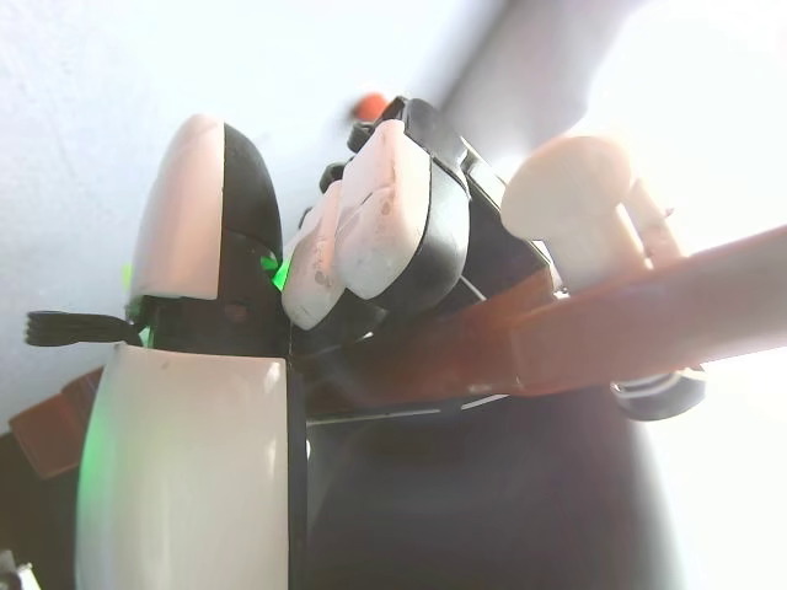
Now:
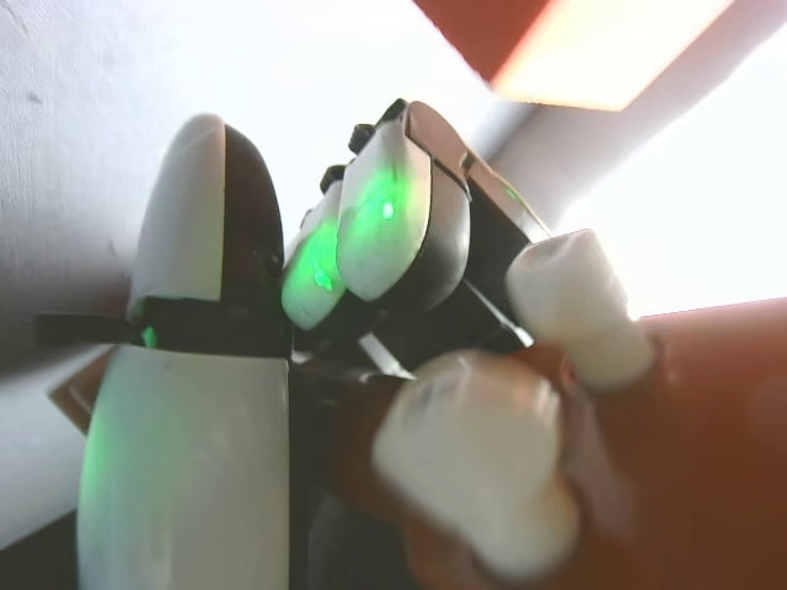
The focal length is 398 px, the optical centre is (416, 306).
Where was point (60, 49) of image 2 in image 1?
out of view
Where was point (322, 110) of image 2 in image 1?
out of view
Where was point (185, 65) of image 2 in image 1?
out of view
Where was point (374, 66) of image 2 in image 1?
out of view
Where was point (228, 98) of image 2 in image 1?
out of view
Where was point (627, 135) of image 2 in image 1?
out of view
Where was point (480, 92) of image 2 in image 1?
out of view
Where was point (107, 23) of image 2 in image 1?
out of view
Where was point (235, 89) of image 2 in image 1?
out of view
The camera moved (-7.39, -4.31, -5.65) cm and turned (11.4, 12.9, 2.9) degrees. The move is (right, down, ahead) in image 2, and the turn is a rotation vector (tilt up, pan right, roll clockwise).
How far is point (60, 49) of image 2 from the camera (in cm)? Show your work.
Match in image 1: out of view, so can't triangulate
Estimated depth ≈ 11.3 cm
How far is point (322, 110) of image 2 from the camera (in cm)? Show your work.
Match in image 1: out of view, so can't triangulate
Estimated depth ≈ 20.8 cm
